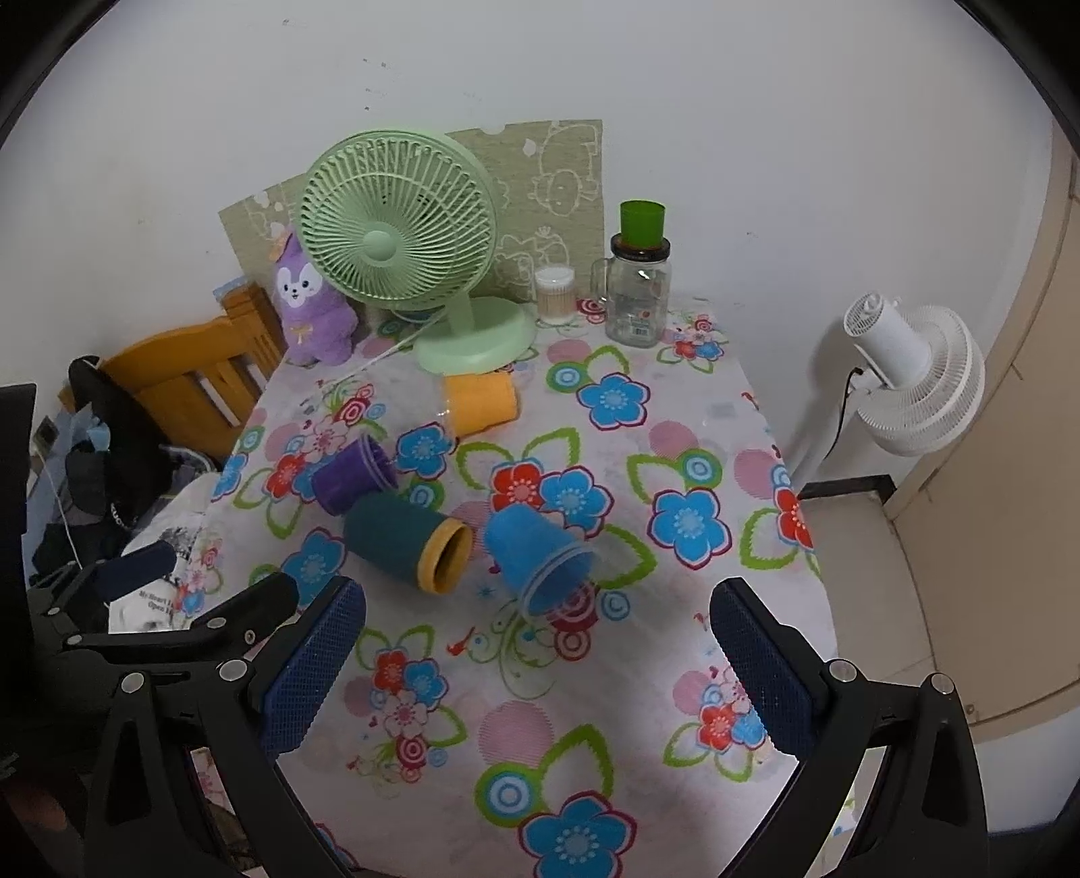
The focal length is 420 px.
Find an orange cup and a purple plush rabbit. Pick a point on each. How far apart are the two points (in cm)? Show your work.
Orange cup: pixel (478, 400), depth ≈ 42.3 cm
Purple plush rabbit: pixel (316, 315), depth ≈ 52.2 cm
Offset in the image plane ≈ 30.2 cm
Depth offset = 52.2 - 42.3 = 9.9 cm
Total distance = √(offset in the image plane² + depth offset²) = √(30.2² + 9.9²) = 31.8 cm
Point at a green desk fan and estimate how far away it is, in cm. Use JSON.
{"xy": [395, 223], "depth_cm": 32.0}
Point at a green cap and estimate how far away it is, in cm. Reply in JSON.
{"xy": [642, 217], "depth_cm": 39.9}
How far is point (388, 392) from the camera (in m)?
0.527
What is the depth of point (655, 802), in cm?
22.6
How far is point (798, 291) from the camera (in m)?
0.587
